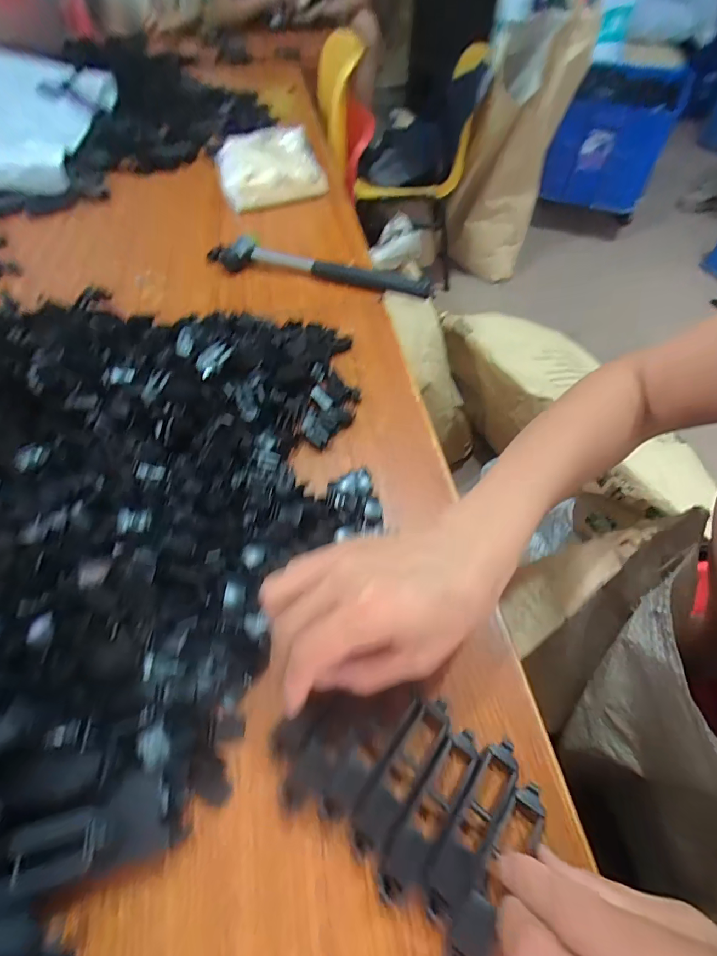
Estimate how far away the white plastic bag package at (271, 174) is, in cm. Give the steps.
Edges: (219, 179), (315, 156)
Actual size across the line of sight ≈ 13.6 cm
Apparent size = √((315 − 219)² + (179 − 156)²) = 99 px
Focal length ≈ 430 px
Distance = focal length × actual size ÷ apparent size = 430 × 13.6 ÷ 99 = 59.1 cm
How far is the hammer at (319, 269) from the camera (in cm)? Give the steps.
Edges: (209, 251), (428, 281)
Actual size across the line of sight ≈ 24.5 cm
Apparent size = √((428 − 209)² + (281 − 251)²) = 221 px
Distance = focal length × actual size ÷ apparent size = 430 × 24.5 ÷ 221 = 47.7 cm
